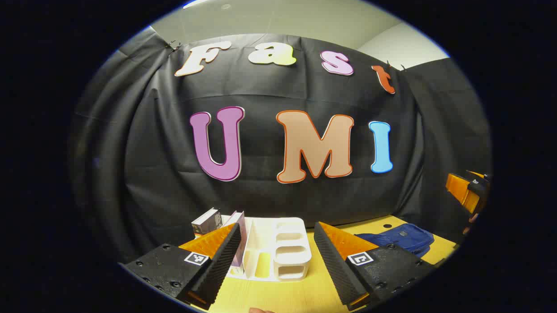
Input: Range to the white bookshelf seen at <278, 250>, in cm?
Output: Approximately 31.4 centimetres.
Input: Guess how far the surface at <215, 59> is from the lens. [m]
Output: 0.589 metres or so.
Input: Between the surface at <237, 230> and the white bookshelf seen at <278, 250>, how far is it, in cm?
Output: Just about 28.3 centimetres.
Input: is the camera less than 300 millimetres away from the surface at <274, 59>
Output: No.
